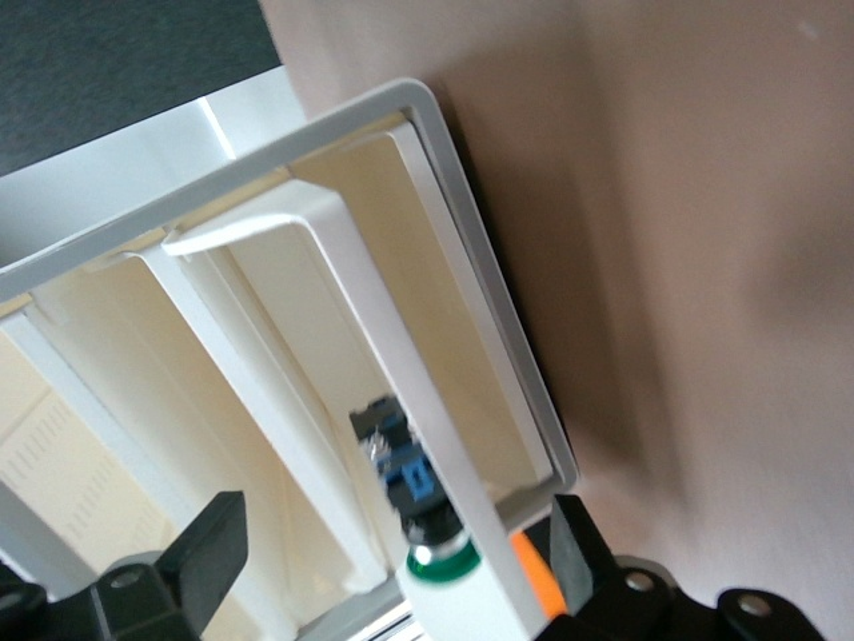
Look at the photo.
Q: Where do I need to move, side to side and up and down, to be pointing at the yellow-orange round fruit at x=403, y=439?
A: The camera can't see the yellow-orange round fruit from here.
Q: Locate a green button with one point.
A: x=430, y=548
